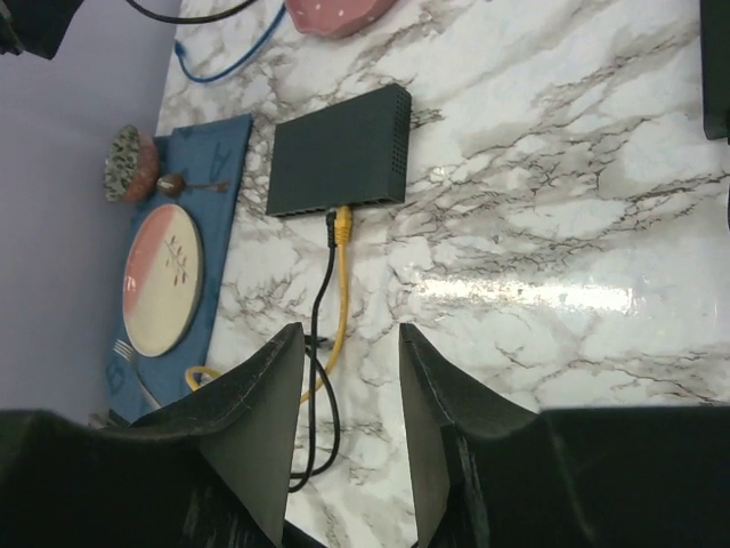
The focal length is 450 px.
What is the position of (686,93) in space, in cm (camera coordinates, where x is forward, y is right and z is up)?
(26.4, 19.0, 10.9)

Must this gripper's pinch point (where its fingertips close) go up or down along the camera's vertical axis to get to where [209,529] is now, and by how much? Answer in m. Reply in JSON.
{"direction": "down", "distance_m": 0.018}

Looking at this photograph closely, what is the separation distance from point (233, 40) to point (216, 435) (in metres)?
0.669

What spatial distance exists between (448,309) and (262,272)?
9.21 inches

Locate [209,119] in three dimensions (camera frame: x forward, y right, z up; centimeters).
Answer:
(62.1, -22.1, 21.9)

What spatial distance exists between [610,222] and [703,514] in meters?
0.288

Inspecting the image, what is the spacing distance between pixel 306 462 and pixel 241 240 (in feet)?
0.856

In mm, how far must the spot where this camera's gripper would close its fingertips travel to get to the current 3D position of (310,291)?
295

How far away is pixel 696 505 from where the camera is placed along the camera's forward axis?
29 mm

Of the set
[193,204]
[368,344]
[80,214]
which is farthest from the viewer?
[80,214]

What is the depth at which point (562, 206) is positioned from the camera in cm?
30.0

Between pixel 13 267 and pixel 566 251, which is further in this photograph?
pixel 13 267

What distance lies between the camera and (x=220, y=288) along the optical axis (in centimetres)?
53.9

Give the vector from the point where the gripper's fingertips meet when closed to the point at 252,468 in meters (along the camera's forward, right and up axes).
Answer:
(-0.067, -0.015, -0.016)

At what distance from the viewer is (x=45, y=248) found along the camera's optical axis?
0.647 m

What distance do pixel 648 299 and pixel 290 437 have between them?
0.235m

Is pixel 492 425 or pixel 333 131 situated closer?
pixel 492 425

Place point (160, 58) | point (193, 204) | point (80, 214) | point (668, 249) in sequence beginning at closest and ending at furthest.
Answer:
point (668, 249), point (193, 204), point (80, 214), point (160, 58)

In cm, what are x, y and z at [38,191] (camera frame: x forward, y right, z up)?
(63.5, -47.3, 12.2)

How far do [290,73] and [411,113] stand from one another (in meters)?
0.199

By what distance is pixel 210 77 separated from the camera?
634mm

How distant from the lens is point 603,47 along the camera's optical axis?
29.8 centimetres

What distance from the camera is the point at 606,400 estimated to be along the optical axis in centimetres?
26.7

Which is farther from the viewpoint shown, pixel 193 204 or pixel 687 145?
pixel 193 204

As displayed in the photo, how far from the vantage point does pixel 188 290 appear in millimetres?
560

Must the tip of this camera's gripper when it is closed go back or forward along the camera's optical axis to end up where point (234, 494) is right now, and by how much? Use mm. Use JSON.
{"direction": "back", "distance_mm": 77}

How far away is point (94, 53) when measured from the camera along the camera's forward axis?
0.677m
